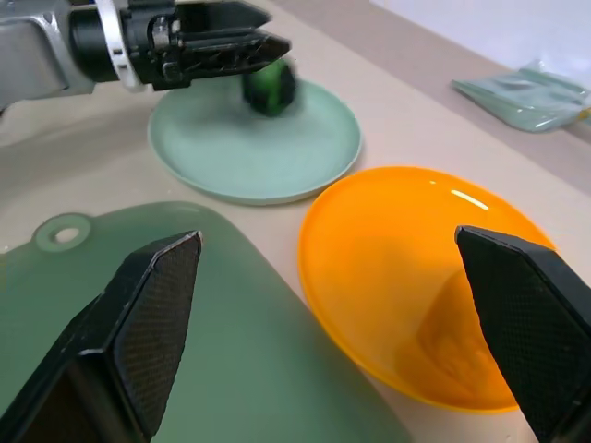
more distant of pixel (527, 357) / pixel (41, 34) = pixel (41, 34)
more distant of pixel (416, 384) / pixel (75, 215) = pixel (75, 215)
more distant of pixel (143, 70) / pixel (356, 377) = pixel (143, 70)
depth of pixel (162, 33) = 248 mm
